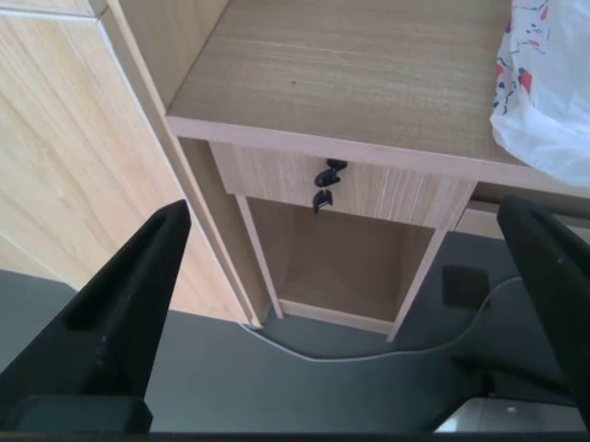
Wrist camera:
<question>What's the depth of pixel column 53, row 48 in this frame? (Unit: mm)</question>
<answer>349 mm</answer>
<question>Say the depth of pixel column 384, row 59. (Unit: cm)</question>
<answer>44.0 cm</answer>
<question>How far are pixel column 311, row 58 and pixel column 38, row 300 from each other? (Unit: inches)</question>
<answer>43.5 in</answer>
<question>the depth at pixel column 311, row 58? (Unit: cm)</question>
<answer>44.5 cm</answer>
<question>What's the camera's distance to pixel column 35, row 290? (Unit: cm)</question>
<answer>117.2 cm</answer>
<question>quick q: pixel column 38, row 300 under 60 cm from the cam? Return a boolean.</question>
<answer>false</answer>
